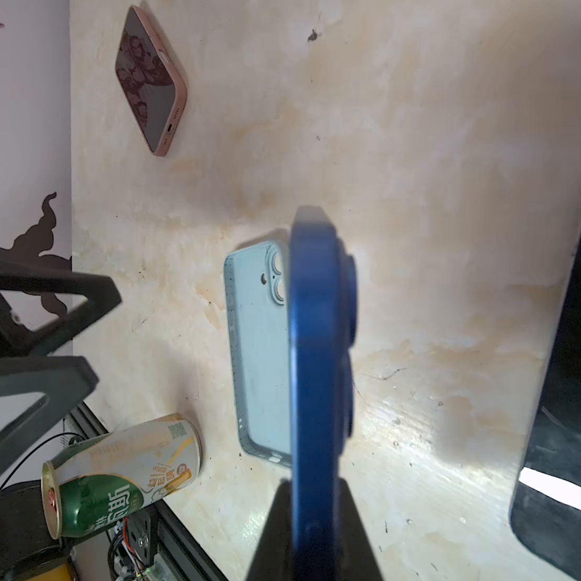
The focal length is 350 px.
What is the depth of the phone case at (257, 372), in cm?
25.9
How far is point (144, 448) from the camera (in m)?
0.301
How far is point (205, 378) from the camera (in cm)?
33.1
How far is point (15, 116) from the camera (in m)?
0.582
